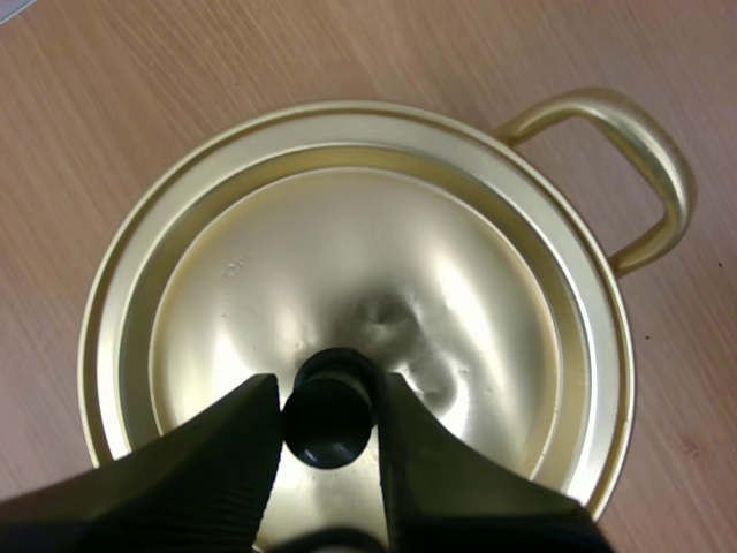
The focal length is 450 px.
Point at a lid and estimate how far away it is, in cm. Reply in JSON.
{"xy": [377, 229], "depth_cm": 14.3}
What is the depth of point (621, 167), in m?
0.194
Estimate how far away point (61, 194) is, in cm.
21.1
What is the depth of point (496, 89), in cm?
19.6
